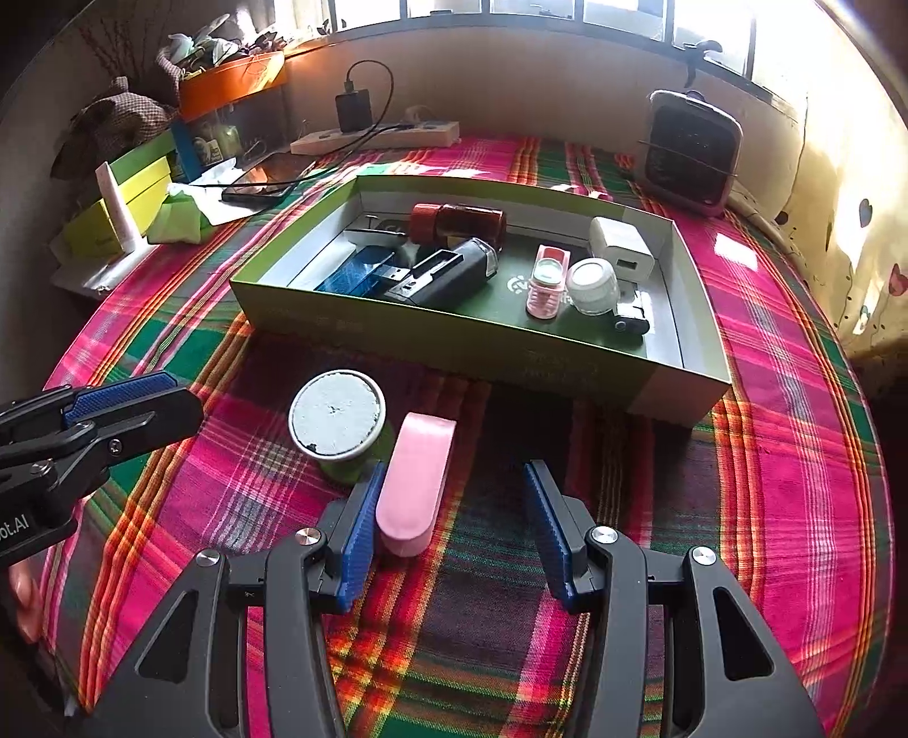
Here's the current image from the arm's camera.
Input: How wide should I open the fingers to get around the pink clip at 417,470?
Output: 2 cm
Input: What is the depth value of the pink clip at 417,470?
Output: 11 cm
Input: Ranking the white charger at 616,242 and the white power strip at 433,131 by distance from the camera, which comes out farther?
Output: the white power strip
